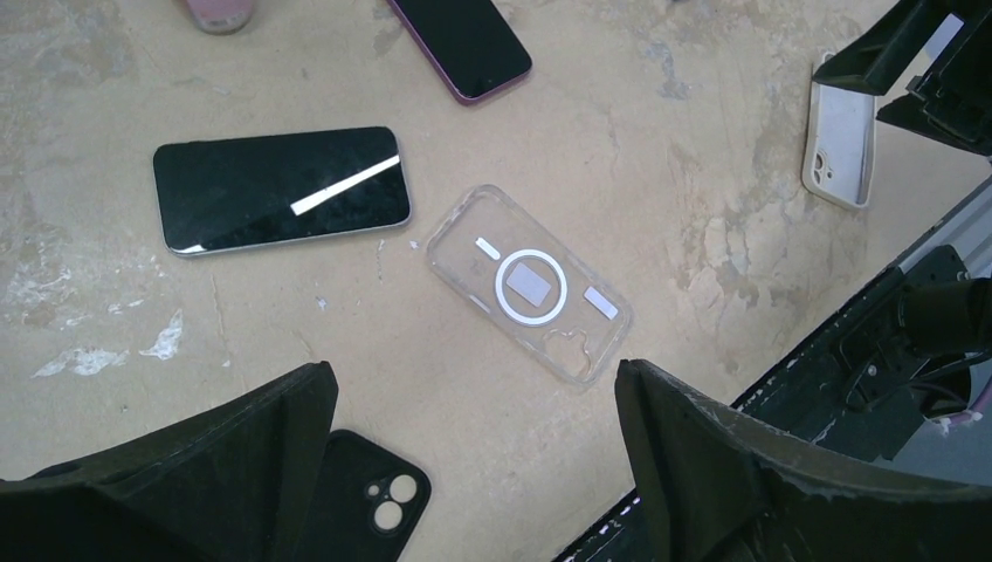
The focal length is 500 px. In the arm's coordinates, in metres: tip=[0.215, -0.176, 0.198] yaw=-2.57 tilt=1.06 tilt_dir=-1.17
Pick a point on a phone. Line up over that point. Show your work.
Phone: pixel (283, 187)
Going straight down, the gripper lands at: (401, 380)
Error right in the image ≈ -0.081 m
Error up in the image ≈ 0.118 m
Image right, in the arm's axes = (cos(yaw), sin(yaw)) = (cos(-2.57), sin(-2.57)) = (-0.841, -0.541)
Image up, in the arm's axes = (-sin(yaw), cos(yaw)) = (0.541, -0.841)
Move = error right × image right + error up × image up = -0.081 × (-0.841, -0.541) + 0.118 × (0.541, -0.841) = (0.132, -0.055) m
New position = tip + move = (0.215, -0.176) + (0.132, -0.055) = (0.347, -0.231) m
Length of the move = √(0.132² + (-0.055)²) = 0.143 m
Lined up already (within 0.02 m)? 0.143 ≥ 0.02, so no
